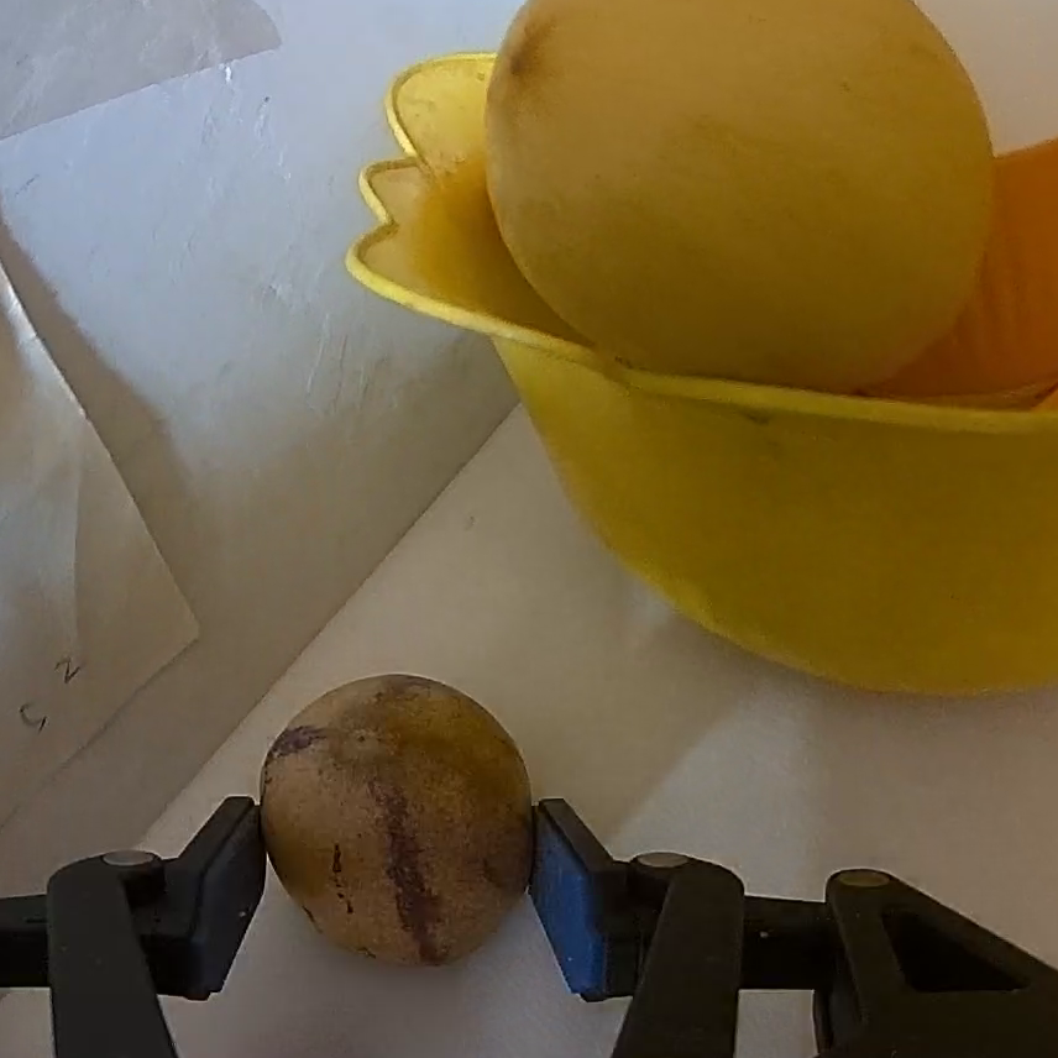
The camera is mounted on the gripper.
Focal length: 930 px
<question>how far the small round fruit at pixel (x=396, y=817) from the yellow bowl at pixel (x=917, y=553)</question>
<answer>3.1 inches</answer>
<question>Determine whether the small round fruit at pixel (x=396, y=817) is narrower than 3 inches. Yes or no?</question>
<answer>yes</answer>
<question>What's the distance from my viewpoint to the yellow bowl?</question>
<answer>4.2 inches</answer>
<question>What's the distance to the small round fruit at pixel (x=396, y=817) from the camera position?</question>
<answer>5.0 inches</answer>
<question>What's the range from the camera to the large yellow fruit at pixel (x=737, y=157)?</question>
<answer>2.7 inches</answer>
